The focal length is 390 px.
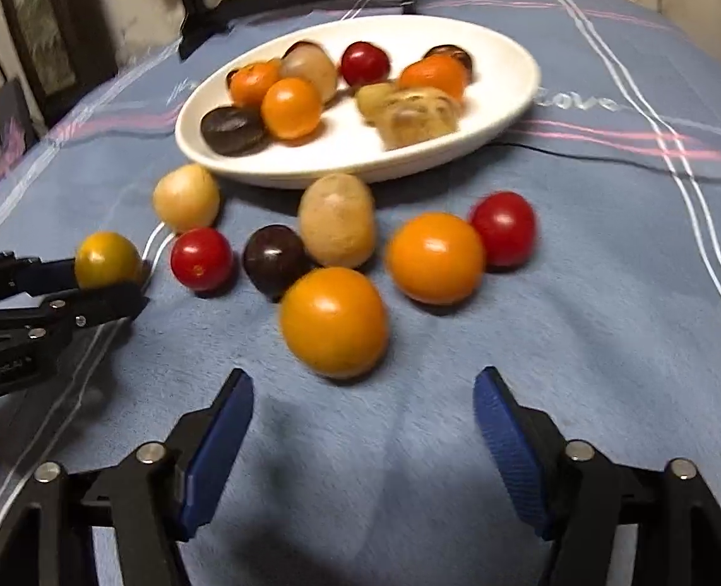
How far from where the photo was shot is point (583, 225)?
0.531 ft

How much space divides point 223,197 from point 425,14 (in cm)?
38.2

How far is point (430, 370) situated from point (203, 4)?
66.2cm

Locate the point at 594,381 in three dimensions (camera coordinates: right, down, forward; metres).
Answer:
(0.085, 0.033, 0.121)

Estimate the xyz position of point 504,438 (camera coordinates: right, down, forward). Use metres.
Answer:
(0.037, 0.038, 0.090)

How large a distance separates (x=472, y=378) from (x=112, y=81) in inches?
24.79

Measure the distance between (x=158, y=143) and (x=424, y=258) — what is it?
27.5cm

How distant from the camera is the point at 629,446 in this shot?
103 mm

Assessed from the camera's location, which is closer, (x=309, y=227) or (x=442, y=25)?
(x=309, y=227)

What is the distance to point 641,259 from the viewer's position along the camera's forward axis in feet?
0.477

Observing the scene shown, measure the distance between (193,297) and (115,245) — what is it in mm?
52

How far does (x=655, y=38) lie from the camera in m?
0.285

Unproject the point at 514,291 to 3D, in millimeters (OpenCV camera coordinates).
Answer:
(62, 0, 150)

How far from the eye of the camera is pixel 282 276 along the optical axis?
0.515 ft

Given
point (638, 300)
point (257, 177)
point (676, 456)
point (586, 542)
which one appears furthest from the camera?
point (257, 177)

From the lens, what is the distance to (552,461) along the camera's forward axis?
0.237ft

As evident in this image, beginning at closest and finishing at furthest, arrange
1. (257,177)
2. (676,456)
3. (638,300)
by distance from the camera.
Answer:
1. (676,456)
2. (638,300)
3. (257,177)

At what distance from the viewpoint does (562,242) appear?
0.159 m

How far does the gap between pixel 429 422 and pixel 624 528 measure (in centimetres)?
8.1

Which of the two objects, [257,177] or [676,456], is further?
[257,177]

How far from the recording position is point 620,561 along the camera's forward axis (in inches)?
3.19

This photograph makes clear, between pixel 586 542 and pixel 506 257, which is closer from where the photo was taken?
pixel 586 542

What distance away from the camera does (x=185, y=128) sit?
0.753 ft
